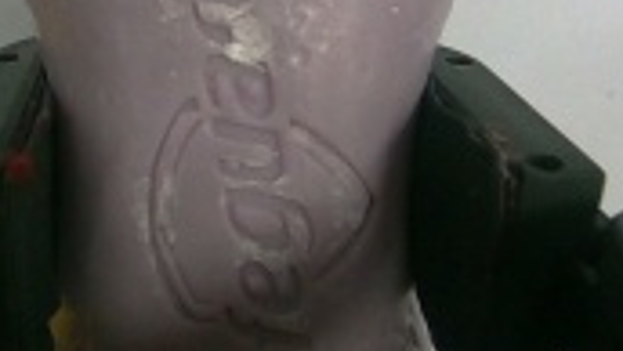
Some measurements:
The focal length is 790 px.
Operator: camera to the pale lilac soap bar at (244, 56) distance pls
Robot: 76 millimetres
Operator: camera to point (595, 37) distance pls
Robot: 174 millimetres
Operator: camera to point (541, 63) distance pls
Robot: 173 millimetres
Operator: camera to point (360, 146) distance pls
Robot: 82 millimetres
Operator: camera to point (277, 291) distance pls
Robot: 81 millimetres
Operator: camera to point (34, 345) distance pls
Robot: 78 millimetres
